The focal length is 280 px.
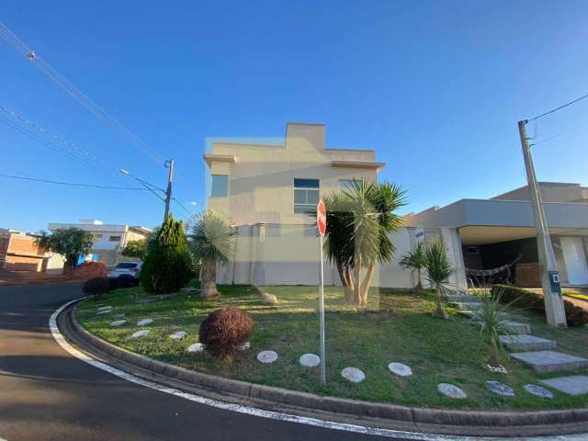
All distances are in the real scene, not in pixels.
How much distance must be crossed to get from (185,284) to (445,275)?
8506 mm

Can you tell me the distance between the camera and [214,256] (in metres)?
9.15

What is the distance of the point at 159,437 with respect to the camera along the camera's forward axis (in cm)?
292

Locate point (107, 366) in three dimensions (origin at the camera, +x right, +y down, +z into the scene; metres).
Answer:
(-3.18, 2.49, 4.87)

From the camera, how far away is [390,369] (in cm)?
466

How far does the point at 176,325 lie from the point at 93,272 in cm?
2422

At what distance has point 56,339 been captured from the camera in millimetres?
6246

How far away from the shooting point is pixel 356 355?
509cm

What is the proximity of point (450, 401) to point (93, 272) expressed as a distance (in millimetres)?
29319

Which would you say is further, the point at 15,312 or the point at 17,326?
the point at 15,312

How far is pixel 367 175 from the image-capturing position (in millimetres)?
14406

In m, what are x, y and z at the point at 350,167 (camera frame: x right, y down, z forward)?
(2.83, -2.65, 14.27)

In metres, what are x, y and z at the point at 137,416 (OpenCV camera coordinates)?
(-1.82, 2.27, 3.30)

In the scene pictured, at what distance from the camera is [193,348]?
5.22 m

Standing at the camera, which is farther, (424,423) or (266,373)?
(266,373)

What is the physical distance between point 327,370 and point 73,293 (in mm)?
14996

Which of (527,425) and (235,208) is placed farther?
(235,208)

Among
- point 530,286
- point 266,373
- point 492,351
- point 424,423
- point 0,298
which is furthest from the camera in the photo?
point 530,286

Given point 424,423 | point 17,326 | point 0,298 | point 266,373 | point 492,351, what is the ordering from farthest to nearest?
point 0,298 → point 17,326 → point 492,351 → point 266,373 → point 424,423

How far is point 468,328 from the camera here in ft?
21.9

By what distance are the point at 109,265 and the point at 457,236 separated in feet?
131

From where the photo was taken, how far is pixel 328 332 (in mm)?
6098

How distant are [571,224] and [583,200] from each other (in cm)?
656
